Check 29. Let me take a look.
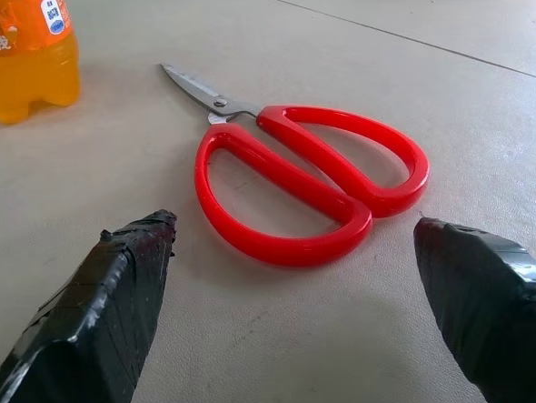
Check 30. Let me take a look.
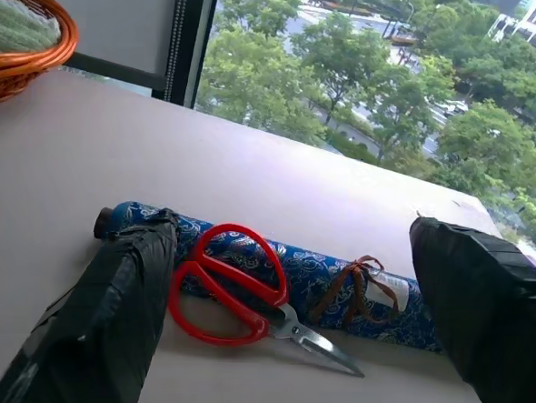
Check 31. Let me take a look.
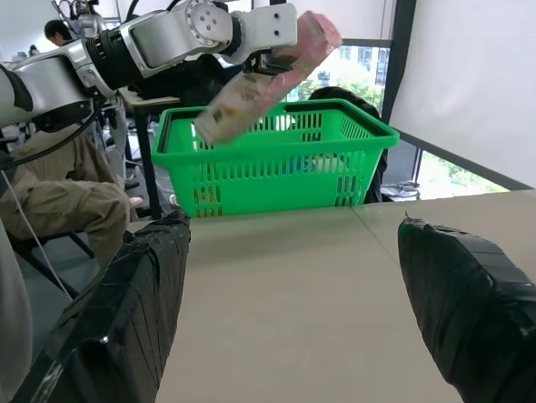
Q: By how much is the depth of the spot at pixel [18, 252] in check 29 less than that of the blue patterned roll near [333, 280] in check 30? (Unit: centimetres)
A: 16.1
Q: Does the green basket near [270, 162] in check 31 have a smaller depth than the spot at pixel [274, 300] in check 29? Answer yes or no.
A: no
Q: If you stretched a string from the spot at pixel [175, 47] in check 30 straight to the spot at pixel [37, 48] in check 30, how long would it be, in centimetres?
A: 50.4
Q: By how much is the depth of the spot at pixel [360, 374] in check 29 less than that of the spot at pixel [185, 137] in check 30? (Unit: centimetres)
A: 36.8
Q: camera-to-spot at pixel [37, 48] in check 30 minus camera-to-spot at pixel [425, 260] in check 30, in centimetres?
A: 27.7
